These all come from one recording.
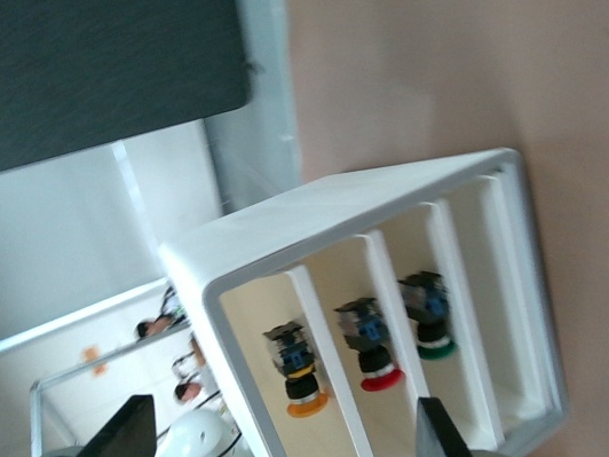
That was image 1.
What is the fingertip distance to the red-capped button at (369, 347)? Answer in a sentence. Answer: The Euclidean distance from the gripper fingertips to the red-capped button at (369, 347) is 227 mm.
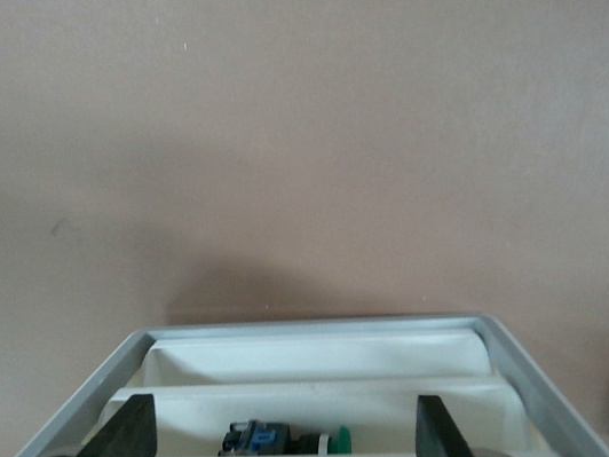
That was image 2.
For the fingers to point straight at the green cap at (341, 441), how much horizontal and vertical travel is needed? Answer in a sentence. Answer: Centering the claw on the green cap at (341, 441) means moving it 27 mm right and 59 mm down.
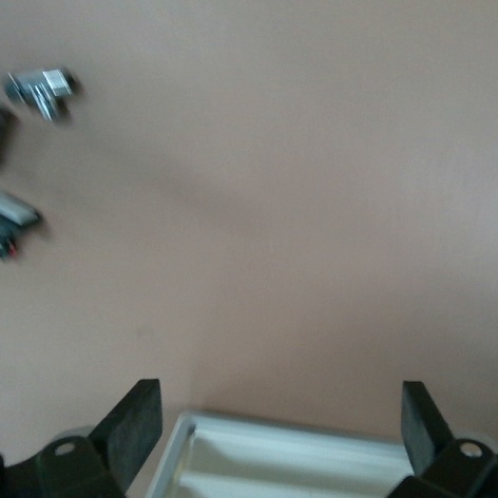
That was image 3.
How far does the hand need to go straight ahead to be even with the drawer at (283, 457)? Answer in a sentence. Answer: Counting only the direction the gripper points, the drawer at (283, 457) is ahead of the jaw tips by 278 mm.
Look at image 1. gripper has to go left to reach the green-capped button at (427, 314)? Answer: no
